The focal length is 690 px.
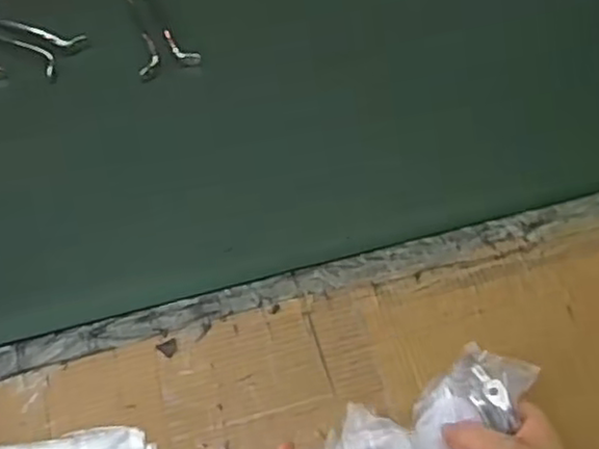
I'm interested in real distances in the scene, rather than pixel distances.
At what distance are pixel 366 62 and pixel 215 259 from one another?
25.3 centimetres

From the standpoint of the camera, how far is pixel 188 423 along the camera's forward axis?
23.66 inches

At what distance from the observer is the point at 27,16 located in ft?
2.843

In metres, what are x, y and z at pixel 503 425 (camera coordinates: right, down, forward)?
(0.151, 0.149, 0.512)

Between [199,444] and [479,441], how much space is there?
0.238 metres

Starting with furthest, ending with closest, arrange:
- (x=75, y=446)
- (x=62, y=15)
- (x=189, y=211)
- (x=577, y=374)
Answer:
1. (x=62, y=15)
2. (x=189, y=211)
3. (x=577, y=374)
4. (x=75, y=446)

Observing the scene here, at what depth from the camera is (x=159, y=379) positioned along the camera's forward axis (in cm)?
62.2

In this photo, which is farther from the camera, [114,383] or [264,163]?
[264,163]

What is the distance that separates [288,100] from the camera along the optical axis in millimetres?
718

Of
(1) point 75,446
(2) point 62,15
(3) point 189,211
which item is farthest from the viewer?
(2) point 62,15

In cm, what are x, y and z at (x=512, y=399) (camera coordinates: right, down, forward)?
(15.7, 13.0, 51.3)

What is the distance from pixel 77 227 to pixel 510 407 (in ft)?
1.355

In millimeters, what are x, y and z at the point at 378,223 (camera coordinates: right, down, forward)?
(83, 0, 731)

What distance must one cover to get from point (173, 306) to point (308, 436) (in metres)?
0.183

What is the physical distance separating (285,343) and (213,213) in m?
0.158

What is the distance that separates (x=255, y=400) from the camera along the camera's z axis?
0.610m

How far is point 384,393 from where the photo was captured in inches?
24.30

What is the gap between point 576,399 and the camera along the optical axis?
62.3cm

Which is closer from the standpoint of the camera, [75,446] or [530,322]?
[75,446]

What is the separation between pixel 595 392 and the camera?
621mm

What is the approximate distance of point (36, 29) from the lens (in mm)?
856

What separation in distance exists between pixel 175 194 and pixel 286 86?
160mm
